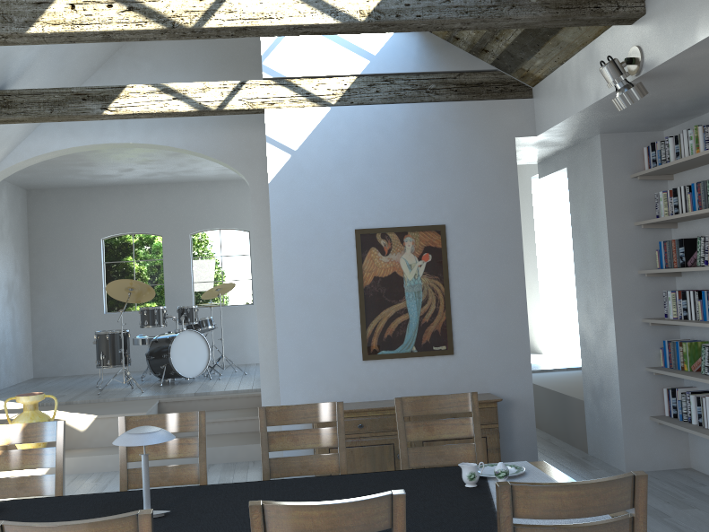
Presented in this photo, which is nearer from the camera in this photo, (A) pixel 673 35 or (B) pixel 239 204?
(A) pixel 673 35

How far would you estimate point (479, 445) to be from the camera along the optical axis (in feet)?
14.3

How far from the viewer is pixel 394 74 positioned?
6516 millimetres

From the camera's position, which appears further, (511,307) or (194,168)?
(194,168)

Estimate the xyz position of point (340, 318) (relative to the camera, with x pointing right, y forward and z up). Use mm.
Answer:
(-115, 6338, -413)

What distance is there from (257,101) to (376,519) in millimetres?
4553

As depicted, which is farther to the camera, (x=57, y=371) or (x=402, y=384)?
(x=57, y=371)

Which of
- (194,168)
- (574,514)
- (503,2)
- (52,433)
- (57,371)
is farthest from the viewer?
(57,371)

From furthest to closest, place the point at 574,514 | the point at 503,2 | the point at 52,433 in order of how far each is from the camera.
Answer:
1. the point at 503,2
2. the point at 52,433
3. the point at 574,514

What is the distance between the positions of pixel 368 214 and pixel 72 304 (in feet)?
24.8

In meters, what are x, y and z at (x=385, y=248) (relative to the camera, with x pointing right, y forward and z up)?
(0.25, 6.39, 0.14)

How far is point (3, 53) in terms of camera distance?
5.77 meters

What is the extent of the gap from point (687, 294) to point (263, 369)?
3737mm

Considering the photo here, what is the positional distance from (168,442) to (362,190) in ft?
9.34

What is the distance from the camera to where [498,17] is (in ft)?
14.8

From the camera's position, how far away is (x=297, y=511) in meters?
2.33

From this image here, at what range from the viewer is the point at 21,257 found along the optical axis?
11.9 meters

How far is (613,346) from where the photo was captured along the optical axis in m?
6.62

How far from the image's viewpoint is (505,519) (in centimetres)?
243

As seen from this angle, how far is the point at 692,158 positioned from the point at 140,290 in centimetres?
681

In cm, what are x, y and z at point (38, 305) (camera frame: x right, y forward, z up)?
(-495, 1229, -62)

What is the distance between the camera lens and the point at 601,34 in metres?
5.22

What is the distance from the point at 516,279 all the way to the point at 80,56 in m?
4.23
